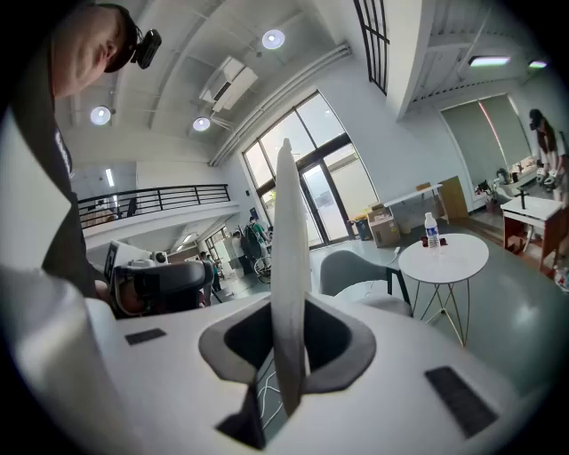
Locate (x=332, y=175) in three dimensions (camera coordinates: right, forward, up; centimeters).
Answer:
(113.8, 330.0, 135.5)

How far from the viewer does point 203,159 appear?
417.2 cm

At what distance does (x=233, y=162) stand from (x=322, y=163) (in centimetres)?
311.3

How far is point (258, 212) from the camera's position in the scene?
4.21 metres

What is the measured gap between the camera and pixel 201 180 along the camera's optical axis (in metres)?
4.03

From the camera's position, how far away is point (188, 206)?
3.33 meters

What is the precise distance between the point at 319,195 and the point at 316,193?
10.5 cm

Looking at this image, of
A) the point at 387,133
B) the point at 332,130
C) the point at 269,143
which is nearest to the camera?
the point at 387,133

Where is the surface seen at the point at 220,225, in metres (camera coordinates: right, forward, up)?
(-2.946, 5.412, 0.082)

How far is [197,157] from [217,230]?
10.257ft

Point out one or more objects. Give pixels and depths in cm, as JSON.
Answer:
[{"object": "chair", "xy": [354, 267], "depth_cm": 81.3}]

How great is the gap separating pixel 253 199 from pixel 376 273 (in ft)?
13.26

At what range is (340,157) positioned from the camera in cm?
308.0

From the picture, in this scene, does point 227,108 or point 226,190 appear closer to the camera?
point 227,108

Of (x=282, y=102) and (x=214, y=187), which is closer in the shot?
(x=282, y=102)

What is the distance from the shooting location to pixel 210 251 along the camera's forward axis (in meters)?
6.25

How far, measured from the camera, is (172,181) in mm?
3273

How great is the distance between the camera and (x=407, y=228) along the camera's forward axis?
7.078 feet
